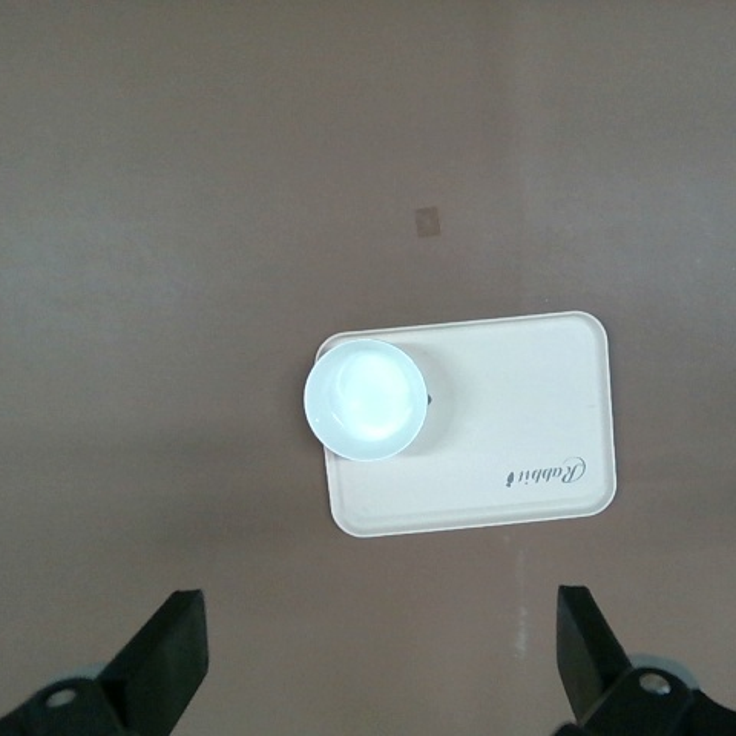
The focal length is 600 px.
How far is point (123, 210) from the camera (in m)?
0.610
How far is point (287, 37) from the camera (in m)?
0.596
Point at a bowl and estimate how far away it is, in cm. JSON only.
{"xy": [364, 390], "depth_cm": 61.0}
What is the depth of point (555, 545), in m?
0.646
